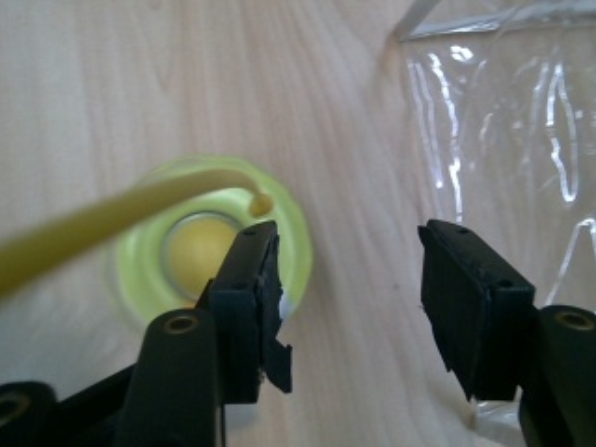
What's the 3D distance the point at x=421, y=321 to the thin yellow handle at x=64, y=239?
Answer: ~0.197 m
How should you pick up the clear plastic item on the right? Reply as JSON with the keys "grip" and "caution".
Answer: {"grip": "pinch an edge gently", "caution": "thin plastic may crumple or slip"}
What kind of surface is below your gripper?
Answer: It is a pale surface with a wood grain pattern.
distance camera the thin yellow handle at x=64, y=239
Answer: 0.213 m.
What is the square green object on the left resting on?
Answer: It's round, not square, and rests on a wood-look surface.
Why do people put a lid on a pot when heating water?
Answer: To keep heat in so it boils faster.
